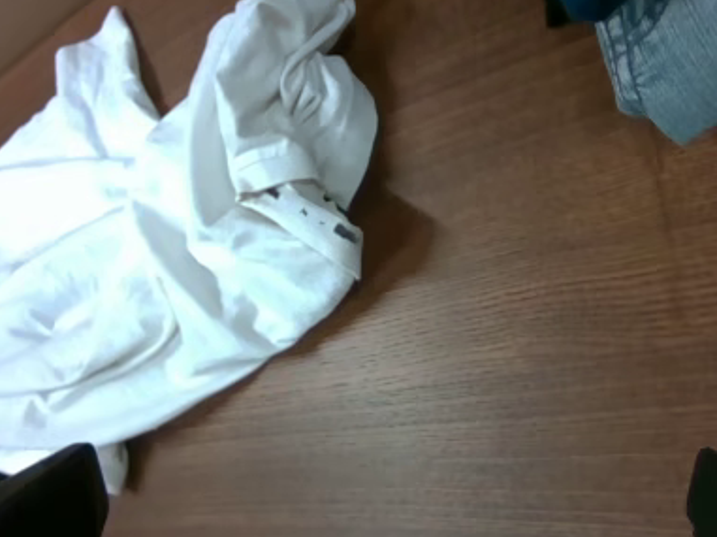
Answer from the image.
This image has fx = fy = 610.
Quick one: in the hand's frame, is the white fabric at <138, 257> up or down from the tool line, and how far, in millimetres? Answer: For the arm to point straight at the white fabric at <138, 257>, its up/down shift in the gripper's own frame is 97 millimetres down.
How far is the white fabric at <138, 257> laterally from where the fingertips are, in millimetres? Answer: Roughly 180 millimetres to the left for the white fabric at <138, 257>.
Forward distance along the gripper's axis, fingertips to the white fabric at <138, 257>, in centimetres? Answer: I'd say 28.9 centimetres.
